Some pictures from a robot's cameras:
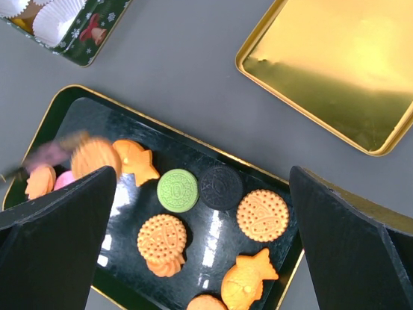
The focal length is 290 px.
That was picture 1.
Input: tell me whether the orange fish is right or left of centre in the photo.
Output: Left
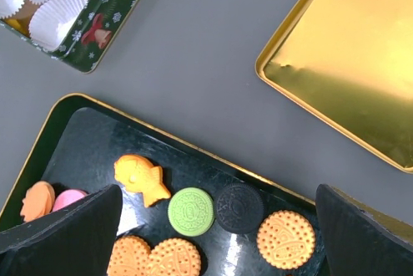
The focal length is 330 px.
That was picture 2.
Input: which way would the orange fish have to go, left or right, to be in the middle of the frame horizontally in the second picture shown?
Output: Right
